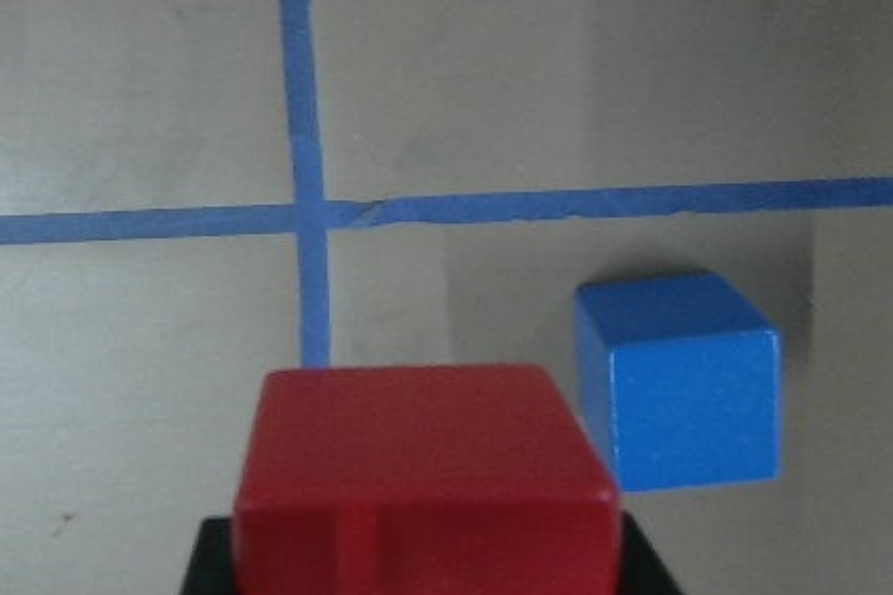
Query: If the arm picks up objects in order from the right of the image to the left, which does it grab first, the red block located at (429, 509) or the blue block located at (678, 355)?
(A) the blue block (B) the red block
Result: A
Query: In a camera coordinate system whose z axis points into the scene, would the blue block located at (678, 355) sit at a lower z than the red block located at (429, 509)?
(A) yes (B) no
Result: B
Query: If the image is turned a quarter turn clockwise, does the red block located at (429, 509) end up lower or higher than the blue block located at (678, 355)?
(A) higher (B) lower
Result: A
Query: If the red block located at (429, 509) and the blue block located at (678, 355) were slid sideways until both sat on one line of sight from the camera, which would block the view of the other, the blue block located at (678, 355) or the red block located at (429, 509)?
(A) the red block (B) the blue block
Result: A
